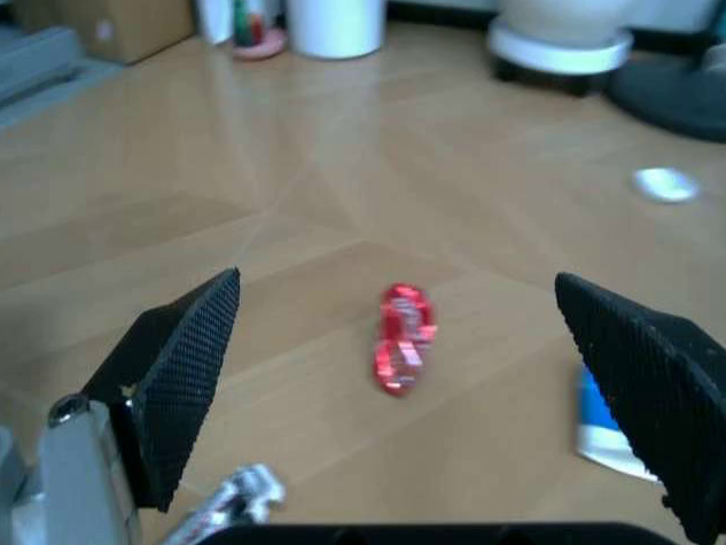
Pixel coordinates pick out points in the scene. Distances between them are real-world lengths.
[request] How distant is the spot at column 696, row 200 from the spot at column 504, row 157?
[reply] 38.0 centimeters
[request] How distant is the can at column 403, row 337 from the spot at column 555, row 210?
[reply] 44.4 centimeters
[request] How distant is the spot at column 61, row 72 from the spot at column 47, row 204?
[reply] 61.0 centimeters
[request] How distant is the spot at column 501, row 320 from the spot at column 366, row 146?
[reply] 47.2 centimeters
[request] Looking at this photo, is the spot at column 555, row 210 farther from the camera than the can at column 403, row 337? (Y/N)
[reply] Y
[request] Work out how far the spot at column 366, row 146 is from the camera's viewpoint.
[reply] 87.7 centimeters
